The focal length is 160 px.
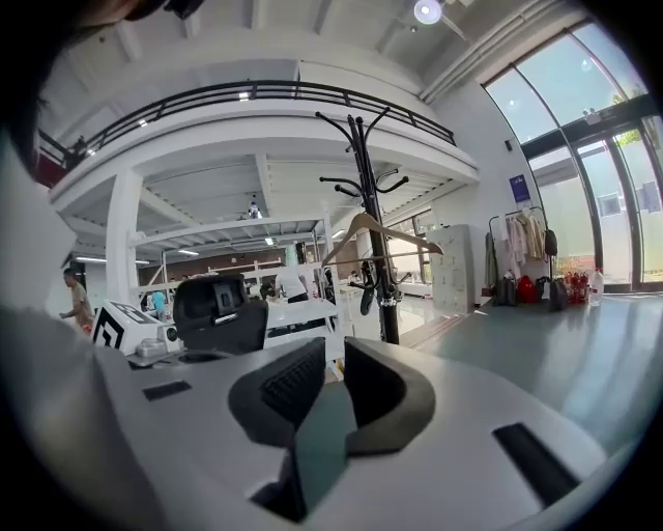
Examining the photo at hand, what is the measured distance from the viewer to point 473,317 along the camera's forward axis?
6.554ft

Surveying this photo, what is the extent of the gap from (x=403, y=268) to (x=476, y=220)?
2778 millimetres

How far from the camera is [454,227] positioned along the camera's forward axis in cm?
270.3

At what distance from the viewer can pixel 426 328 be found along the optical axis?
229.6 centimetres

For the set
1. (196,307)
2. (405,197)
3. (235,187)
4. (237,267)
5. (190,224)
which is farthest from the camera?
(237,267)

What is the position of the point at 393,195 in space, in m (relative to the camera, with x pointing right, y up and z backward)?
(1.511, 1.695, -3.583)

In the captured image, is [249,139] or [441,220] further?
[441,220]

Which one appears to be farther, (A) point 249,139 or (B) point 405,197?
(B) point 405,197

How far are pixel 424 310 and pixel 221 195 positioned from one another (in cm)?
482.4

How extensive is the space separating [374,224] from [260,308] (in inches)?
25.49

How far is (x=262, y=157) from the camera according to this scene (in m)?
1.563

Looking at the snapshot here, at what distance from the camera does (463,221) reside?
2772mm

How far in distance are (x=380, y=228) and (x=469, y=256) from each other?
3498 millimetres

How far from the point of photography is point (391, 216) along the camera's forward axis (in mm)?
4778

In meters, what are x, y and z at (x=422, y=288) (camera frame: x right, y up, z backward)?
(2.626, -0.745, -4.195)

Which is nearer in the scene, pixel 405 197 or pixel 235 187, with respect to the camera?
pixel 235 187

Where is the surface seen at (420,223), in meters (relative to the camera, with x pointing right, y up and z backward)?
(2.609, 1.191, -4.241)

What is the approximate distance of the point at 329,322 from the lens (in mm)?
1813

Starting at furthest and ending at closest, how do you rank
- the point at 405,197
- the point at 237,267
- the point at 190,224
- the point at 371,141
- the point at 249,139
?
1. the point at 237,267
2. the point at 405,197
3. the point at 190,224
4. the point at 371,141
5. the point at 249,139

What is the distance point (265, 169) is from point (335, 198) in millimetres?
1939

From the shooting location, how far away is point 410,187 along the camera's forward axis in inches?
125.90

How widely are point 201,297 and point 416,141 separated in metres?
2.792

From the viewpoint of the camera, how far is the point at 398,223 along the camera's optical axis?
4823 millimetres
